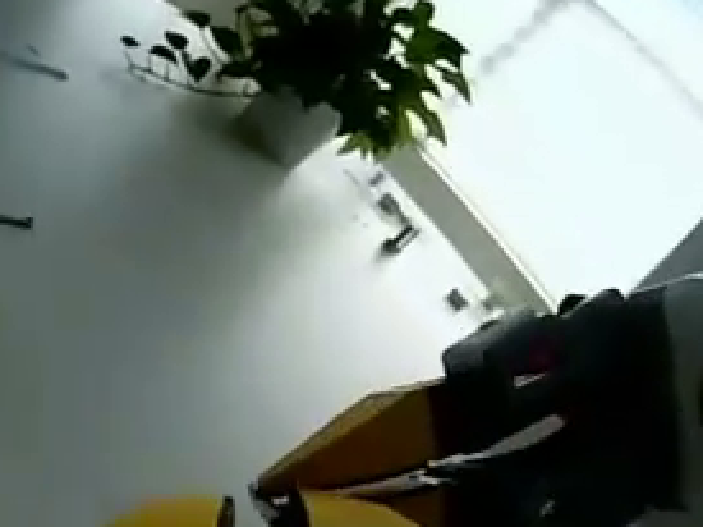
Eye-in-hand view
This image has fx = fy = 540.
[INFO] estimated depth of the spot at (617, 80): 225 cm
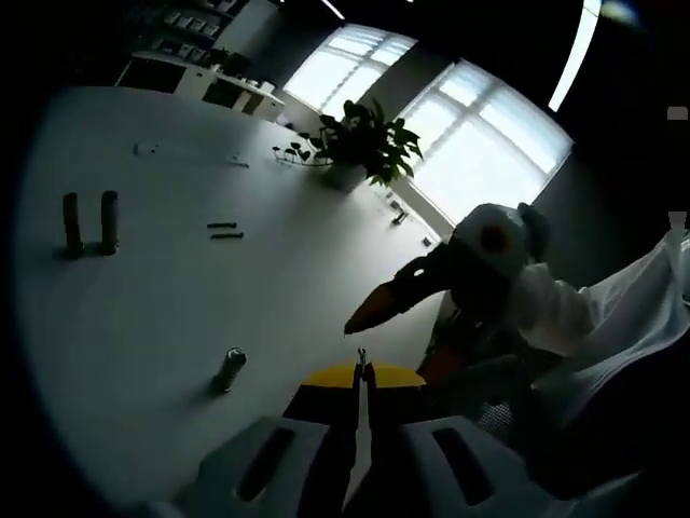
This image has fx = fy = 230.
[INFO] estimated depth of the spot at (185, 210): 25 cm
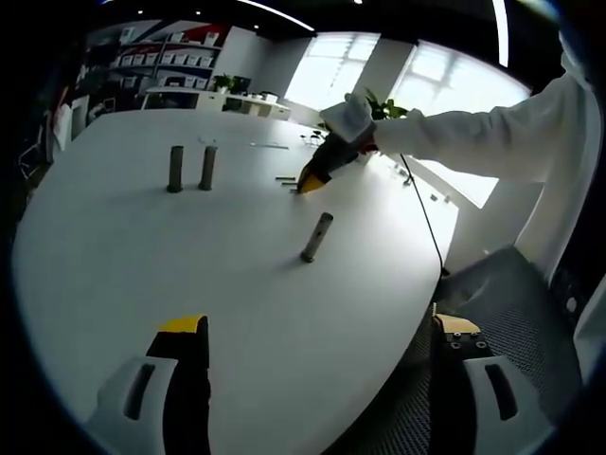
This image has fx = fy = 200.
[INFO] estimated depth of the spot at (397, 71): 196 cm
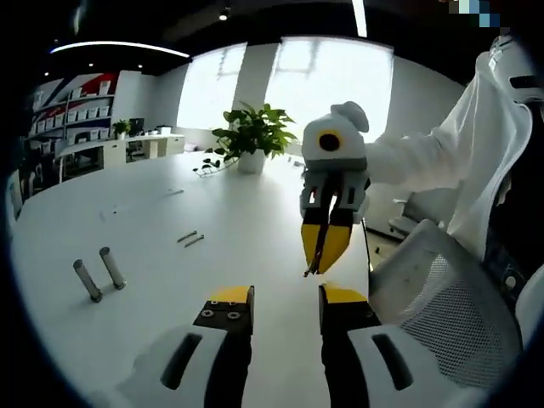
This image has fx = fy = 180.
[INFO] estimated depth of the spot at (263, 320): 20 cm
